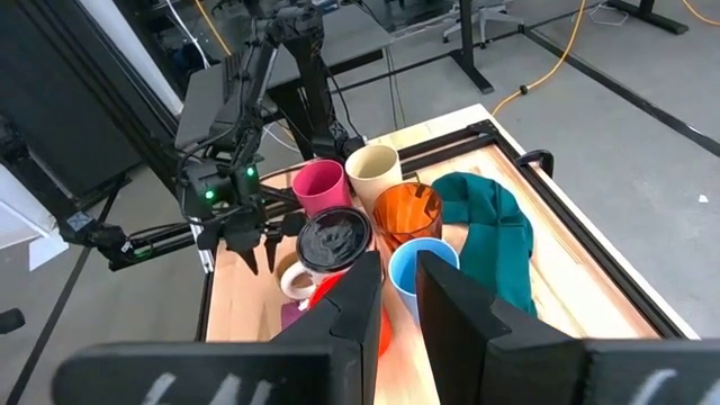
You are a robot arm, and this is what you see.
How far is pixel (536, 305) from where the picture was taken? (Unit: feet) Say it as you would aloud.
two feet
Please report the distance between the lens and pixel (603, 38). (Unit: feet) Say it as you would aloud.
nine feet
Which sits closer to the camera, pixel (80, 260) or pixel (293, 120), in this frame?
pixel (293, 120)
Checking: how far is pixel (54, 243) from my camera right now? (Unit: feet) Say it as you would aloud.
eight feet
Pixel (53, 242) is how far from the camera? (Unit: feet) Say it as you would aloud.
eight feet
